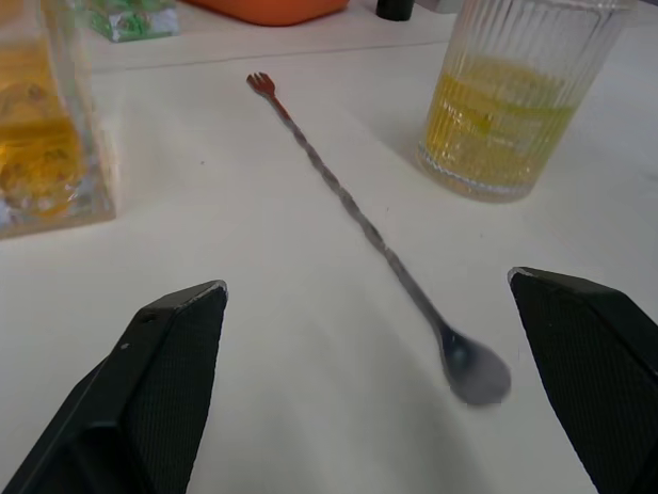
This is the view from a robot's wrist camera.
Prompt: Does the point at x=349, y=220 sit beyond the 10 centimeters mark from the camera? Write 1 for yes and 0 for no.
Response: 1

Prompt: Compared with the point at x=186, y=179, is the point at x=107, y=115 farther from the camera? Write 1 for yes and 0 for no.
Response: 1

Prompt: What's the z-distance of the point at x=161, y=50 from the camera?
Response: 31.6 centimeters

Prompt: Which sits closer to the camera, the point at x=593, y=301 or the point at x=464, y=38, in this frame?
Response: The point at x=593, y=301

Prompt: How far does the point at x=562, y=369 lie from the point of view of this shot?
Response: 8.2 centimeters

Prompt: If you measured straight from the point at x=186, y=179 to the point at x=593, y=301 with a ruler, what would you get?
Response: 18.1 centimeters

